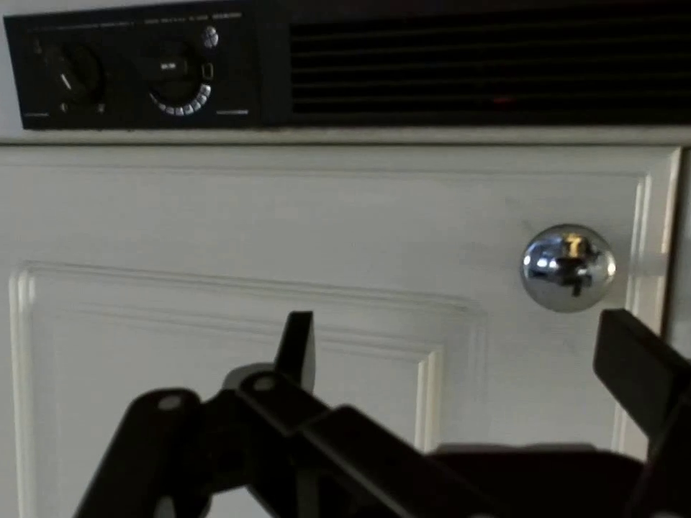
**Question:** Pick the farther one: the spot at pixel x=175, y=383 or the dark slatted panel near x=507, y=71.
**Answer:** The spot at pixel x=175, y=383.

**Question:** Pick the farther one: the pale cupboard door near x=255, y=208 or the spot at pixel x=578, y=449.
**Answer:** The pale cupboard door near x=255, y=208.

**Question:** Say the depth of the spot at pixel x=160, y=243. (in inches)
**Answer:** 10 inches.

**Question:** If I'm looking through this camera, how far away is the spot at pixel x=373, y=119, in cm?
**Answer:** I'd estimate 21 centimeters.

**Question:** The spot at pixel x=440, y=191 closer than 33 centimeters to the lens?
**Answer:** yes

